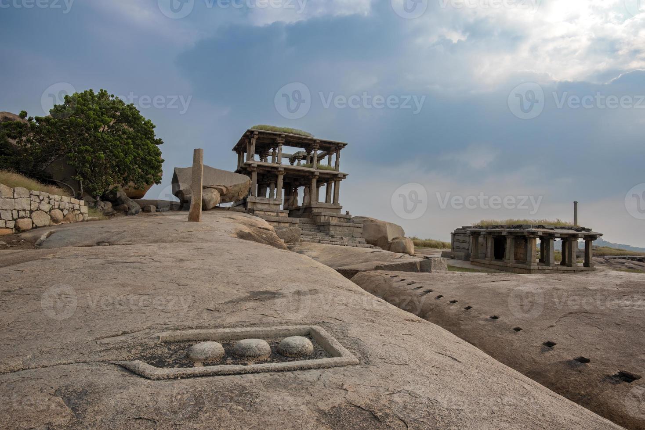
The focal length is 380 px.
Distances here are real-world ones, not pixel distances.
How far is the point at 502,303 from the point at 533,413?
3707 millimetres

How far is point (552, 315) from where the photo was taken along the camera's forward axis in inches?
196

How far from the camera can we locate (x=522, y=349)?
4453 mm

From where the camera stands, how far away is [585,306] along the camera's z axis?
5.07 m

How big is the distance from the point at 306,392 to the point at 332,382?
204mm

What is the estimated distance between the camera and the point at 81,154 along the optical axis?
587 inches

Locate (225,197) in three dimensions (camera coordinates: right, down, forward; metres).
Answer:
(-5.30, -0.95, 20.59)

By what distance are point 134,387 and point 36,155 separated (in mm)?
16186

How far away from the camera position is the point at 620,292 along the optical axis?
5.38m

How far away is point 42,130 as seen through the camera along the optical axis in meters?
14.4

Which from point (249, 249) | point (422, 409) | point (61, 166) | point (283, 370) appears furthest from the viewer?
point (61, 166)

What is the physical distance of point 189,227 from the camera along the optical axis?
908 centimetres

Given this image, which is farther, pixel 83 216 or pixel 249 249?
pixel 83 216

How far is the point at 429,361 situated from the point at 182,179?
18.2m

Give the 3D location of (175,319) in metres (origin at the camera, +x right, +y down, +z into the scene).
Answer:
(-1.29, 0.91, 3.29)

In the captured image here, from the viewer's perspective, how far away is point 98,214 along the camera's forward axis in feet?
48.2

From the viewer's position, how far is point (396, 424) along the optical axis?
186cm

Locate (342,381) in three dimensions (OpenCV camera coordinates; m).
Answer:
(0.12, 1.00, 2.24)

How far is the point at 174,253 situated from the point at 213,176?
14.7 m

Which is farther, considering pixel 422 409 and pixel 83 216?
pixel 83 216

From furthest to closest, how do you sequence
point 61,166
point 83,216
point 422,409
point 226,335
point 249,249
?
point 61,166 → point 83,216 → point 249,249 → point 226,335 → point 422,409

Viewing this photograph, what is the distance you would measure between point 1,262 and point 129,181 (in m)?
15.2

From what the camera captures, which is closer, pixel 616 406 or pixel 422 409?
pixel 422 409
